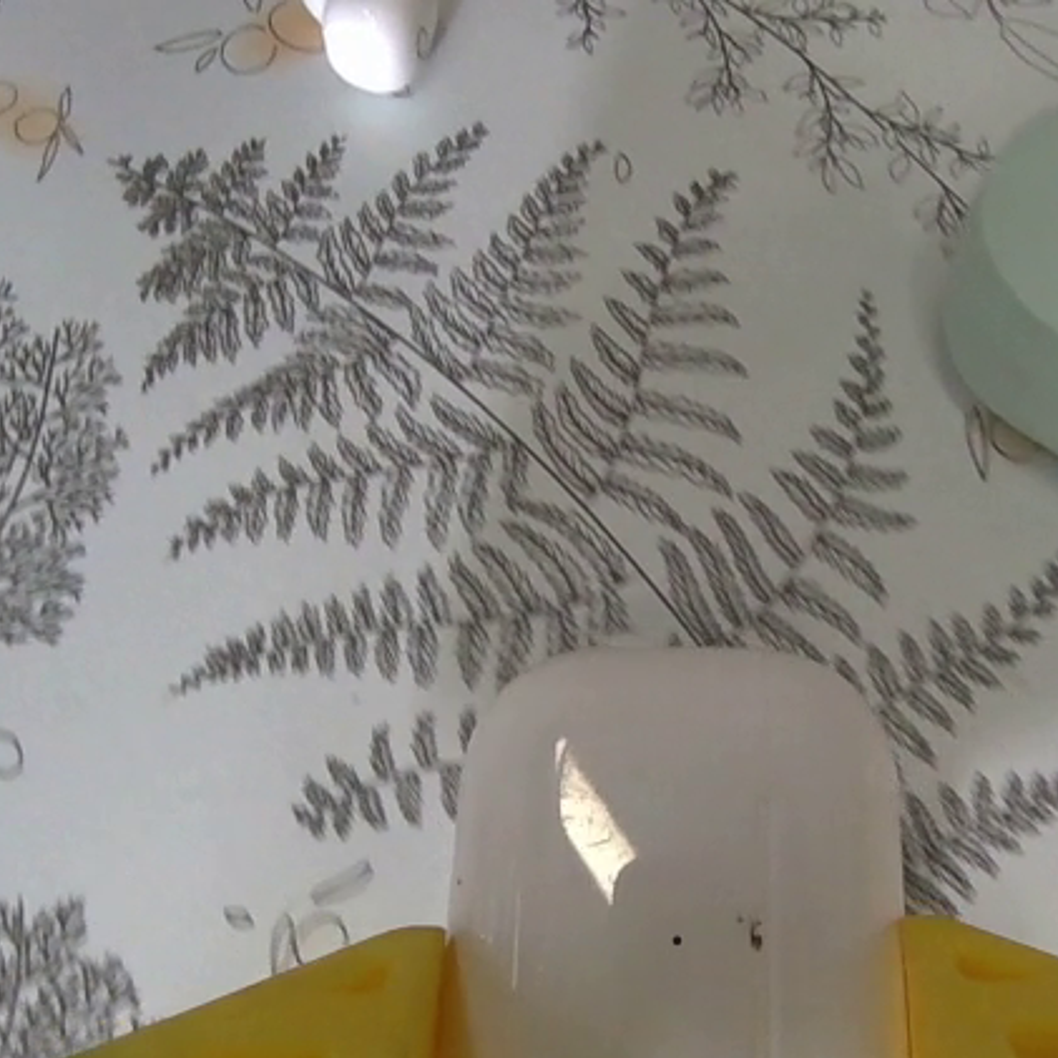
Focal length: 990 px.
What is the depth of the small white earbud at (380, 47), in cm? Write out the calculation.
Real span ≈ 1.6 cm
Edges: (325, 47), (433, 47)
Span in pixels = 433 - 325 = 108 px
Depth = focal length × real span / span in pixels = 990 × 1.6 / 108 = 14.7 cm
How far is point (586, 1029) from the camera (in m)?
0.078
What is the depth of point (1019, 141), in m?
0.115
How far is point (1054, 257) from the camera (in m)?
0.109
